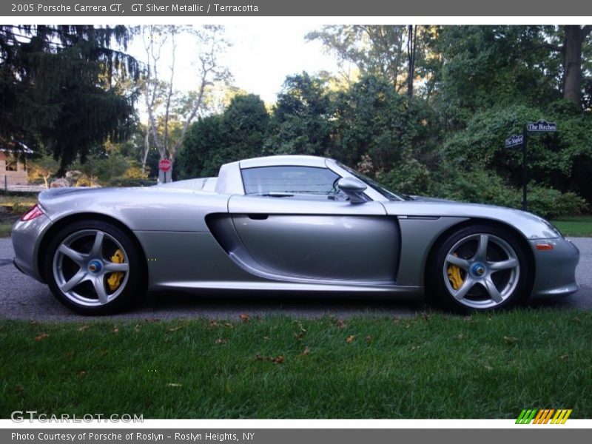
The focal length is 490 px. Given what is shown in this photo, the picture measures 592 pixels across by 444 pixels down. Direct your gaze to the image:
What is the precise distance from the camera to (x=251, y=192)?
3695 mm

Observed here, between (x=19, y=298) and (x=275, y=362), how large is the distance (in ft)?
8.68

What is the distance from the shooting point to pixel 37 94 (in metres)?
14.0

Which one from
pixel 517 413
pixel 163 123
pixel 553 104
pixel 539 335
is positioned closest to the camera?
pixel 517 413

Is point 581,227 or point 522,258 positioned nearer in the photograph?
point 522,258

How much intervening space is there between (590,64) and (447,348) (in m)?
23.0

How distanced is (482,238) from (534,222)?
45 cm

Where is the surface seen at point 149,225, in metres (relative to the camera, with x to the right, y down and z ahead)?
(-1.02, 0.02, 3.40)

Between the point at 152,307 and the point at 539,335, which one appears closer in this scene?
the point at 539,335

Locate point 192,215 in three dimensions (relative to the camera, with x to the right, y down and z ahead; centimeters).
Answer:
(-72, -4, 341)

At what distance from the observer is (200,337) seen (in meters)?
2.76

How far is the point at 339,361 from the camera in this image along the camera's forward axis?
2.40 metres

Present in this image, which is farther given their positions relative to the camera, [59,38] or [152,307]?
[59,38]

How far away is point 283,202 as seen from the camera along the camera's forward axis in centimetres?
348

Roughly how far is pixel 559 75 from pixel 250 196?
2111cm

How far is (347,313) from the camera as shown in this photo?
3.49 m

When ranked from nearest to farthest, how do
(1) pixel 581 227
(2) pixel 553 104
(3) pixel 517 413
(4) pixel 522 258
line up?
1. (3) pixel 517 413
2. (4) pixel 522 258
3. (1) pixel 581 227
4. (2) pixel 553 104

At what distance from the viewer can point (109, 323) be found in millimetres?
3043

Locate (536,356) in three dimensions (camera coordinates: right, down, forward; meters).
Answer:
(1.19, 0.67, 2.42)

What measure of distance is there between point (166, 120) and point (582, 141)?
24.5 m

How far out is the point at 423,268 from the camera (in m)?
3.41

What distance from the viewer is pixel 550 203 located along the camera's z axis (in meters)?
14.4

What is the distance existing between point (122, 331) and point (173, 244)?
0.74 metres
